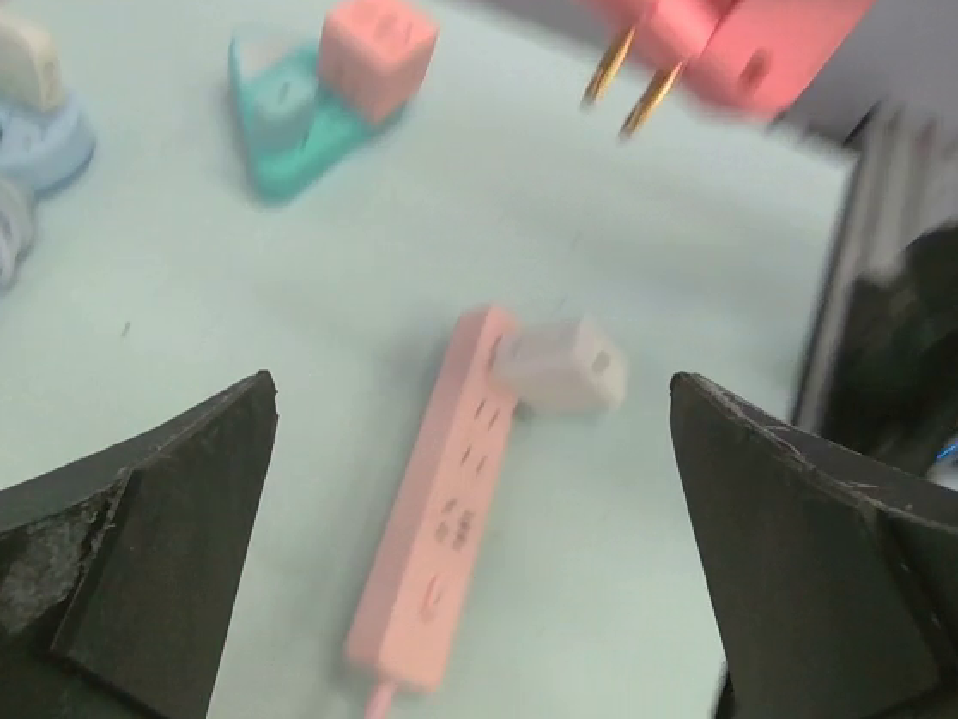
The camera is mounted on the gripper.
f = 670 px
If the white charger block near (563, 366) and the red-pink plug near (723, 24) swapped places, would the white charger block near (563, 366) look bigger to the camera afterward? yes
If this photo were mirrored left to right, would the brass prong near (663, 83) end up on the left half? yes
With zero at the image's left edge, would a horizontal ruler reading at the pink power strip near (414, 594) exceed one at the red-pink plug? no
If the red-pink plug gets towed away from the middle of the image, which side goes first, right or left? right
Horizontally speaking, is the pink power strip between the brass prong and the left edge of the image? yes
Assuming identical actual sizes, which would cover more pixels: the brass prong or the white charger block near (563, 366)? the brass prong
